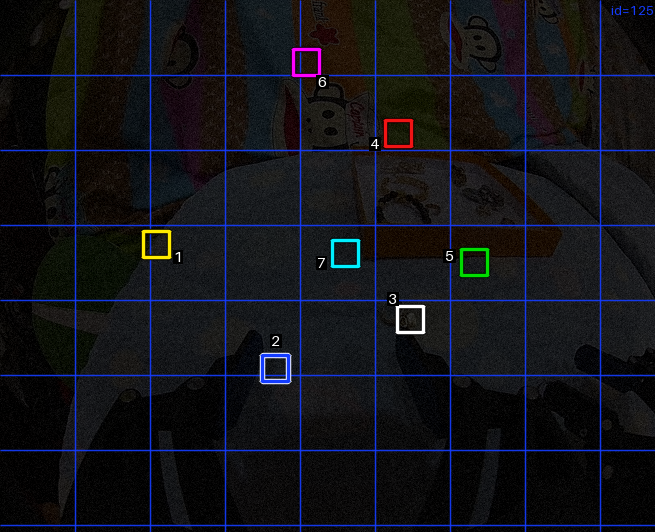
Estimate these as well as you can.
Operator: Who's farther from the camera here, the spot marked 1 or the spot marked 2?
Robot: The spot marked 1
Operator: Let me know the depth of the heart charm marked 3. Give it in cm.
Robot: 15.4 cm
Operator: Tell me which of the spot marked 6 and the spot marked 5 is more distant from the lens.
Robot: The spot marked 6
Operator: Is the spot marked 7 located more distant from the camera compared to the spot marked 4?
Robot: No
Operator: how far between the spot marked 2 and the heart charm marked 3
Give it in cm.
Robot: 9.0 cm
